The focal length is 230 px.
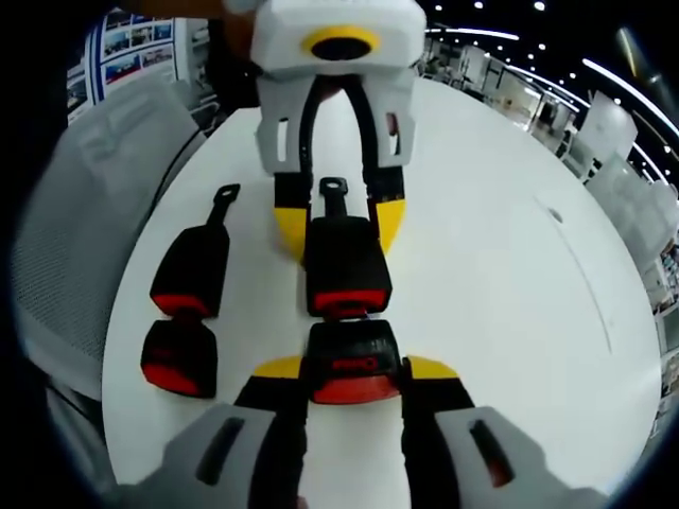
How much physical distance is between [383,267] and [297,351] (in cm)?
7.5

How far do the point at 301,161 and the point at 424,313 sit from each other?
0.13 metres

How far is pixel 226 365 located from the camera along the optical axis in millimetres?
118

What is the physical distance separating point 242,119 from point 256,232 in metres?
0.35

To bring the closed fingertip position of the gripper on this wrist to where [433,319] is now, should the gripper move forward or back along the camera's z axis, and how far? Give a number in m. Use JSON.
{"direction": "forward", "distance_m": 0.023}

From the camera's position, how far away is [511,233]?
21.3 cm

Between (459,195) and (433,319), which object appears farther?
(459,195)

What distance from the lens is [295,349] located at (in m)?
0.13

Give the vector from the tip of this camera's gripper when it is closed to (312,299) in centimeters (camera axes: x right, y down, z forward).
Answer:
(-2.4, -3.9, 0.2)

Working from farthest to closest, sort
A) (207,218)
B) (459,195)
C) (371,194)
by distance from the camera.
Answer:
(459,195) → (207,218) → (371,194)

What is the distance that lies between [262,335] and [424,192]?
217 mm

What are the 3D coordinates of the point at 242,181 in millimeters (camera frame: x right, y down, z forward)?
(-119, -90, 226)

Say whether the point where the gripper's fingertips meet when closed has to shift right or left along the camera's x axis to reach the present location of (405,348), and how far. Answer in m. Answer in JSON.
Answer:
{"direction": "right", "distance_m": 0.035}

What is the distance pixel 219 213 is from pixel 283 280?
10.1cm

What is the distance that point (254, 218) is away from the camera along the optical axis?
0.19 m

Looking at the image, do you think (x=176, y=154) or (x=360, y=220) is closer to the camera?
(x=360, y=220)

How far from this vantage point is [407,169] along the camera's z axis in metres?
0.26

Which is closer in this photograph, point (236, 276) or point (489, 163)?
point (236, 276)

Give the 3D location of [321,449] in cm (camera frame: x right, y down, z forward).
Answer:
(-1.4, 10.8, 9.4)

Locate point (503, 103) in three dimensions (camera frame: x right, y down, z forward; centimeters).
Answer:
(336.3, -336.6, 302.0)

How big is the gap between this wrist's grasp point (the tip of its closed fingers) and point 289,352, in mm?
40

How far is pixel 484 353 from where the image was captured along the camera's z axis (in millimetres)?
133

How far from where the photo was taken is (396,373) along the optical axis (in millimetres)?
101

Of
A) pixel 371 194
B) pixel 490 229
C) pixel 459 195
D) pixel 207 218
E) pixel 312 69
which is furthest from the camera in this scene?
pixel 459 195

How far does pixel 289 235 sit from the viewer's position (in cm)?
14.5

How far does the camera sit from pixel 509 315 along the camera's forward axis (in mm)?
151

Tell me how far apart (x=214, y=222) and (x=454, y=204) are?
252 mm
